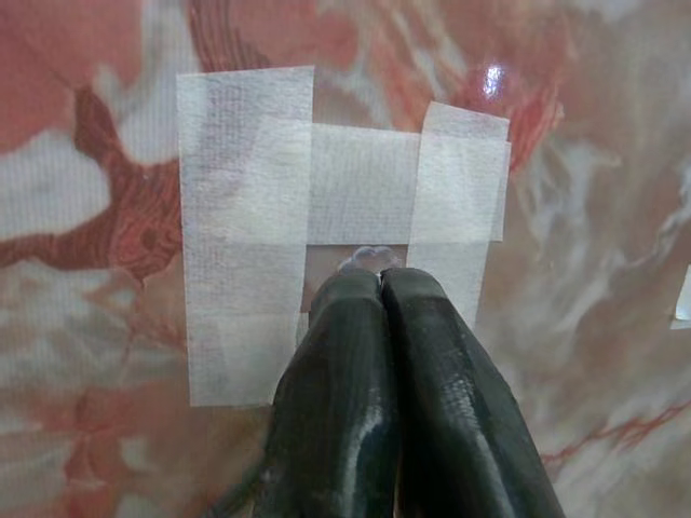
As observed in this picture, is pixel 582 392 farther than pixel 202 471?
Yes

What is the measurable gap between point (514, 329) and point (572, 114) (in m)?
0.080

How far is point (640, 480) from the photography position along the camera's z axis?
24.9cm

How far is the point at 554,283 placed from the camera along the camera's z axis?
0.553 ft

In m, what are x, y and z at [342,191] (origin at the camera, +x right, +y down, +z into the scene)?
(-0.001, -0.018, 0.125)

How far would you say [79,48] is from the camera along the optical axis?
0.311ft

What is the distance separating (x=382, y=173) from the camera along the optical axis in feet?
0.419

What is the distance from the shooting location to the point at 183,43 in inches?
3.98

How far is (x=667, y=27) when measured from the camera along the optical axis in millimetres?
148

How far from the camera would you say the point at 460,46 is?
12.5 centimetres

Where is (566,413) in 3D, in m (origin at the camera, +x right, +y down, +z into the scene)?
(0.101, 0.073, 0.201)

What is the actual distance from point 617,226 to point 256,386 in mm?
147

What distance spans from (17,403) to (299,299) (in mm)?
77

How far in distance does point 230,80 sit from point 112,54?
0.026 m

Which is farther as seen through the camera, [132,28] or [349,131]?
[349,131]

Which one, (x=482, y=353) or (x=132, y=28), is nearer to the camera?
(x=482, y=353)

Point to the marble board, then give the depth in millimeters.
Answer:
(490, 78), 131 millimeters

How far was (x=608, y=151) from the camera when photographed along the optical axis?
0.516ft
